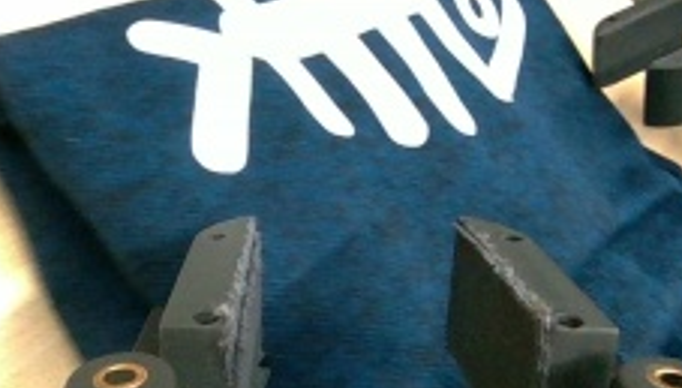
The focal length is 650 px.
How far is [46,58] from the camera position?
119mm

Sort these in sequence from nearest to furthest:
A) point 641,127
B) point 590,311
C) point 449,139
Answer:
point 590,311
point 449,139
point 641,127

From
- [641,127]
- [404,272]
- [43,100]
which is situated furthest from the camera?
[641,127]

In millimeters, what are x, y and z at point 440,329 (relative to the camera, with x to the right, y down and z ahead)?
(20, 28, 135)

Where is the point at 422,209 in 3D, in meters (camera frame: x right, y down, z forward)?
(0.018, 0.004, 0.149)

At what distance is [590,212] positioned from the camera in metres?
0.19

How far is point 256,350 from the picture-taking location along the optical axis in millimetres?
91

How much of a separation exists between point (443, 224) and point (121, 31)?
0.08 meters

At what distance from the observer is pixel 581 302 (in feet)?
0.26

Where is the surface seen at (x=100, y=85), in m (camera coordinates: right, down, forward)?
(-0.045, -0.020, 0.122)

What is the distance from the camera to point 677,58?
0.21 metres

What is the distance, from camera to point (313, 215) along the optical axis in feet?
0.43

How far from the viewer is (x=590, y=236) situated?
18.2cm

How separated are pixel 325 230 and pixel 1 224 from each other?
0.07 m

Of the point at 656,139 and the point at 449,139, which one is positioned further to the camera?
the point at 656,139

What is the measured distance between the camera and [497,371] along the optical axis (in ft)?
0.28

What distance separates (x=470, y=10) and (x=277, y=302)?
4.92 inches

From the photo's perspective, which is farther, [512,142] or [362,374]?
[512,142]

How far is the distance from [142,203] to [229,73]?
3.7 centimetres

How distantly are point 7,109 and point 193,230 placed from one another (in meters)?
0.04

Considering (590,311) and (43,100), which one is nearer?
(590,311)

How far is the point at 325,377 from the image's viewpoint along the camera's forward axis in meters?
0.12

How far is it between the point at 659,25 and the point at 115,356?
23.7 cm
